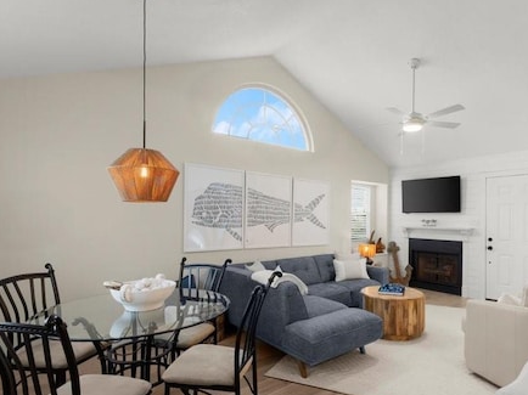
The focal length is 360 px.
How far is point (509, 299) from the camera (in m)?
3.018
